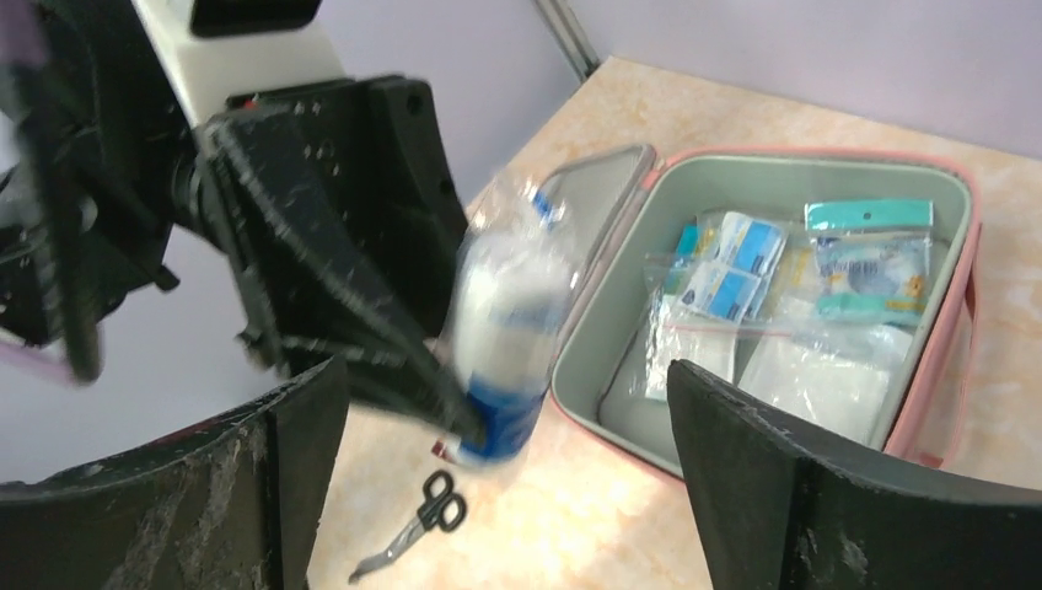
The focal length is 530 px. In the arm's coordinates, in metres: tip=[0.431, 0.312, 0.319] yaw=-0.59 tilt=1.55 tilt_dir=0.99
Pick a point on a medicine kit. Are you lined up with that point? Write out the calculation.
Medicine kit: at (779, 257)
Where the gripper would land if it went straight down: (739, 572)
Error right in the picture ≈ 0.092 m
Error up in the picture ≈ 0.210 m
Picture right, in the arm's axes = (cos(yaw), sin(yaw)) = (cos(-0.59), sin(-0.59)) = (0.831, -0.556)
Picture up, in the arm's axes = (-sin(yaw), cos(yaw)) = (0.556, 0.831)
Move = error right · picture right + error up · picture up = 0.092 · (0.831, -0.556) + 0.210 · (0.556, 0.831) = (0.193, 0.123) m
New position = tip + move = (0.431, 0.312) + (0.193, 0.123) = (0.624, 0.435) m
Length of the move = √(0.193² + 0.123²) = 0.229 m
Lined up (within 0.02 m)? 0.229 ≥ 0.02, so no
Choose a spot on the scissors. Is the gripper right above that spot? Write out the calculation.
Scissors: at (431, 515)
Where the gripper would land if it went straight down: (739, 572)
Error right in the picture ≈ -0.268 m
Error up in the picture ≈ 0.079 m
Picture right, in the arm's axes = (cos(yaw), sin(yaw)) = (cos(-0.59), sin(-0.59)) = (0.831, -0.556)
Picture up, in the arm's axes = (-sin(yaw), cos(yaw)) = (0.556, 0.831)
Move = error right · picture right + error up · picture up = -0.268 · (0.831, -0.556) + 0.079 · (0.556, 0.831) = (-0.179, 0.215) m
New position = tip + move = (0.431, 0.312) + (-0.179, 0.215) = (0.252, 0.527) m
Length of the move = √((-0.179)² + 0.215²) = 0.280 m
Lined up (within 0.02 m)? 0.280 ≥ 0.02, so no
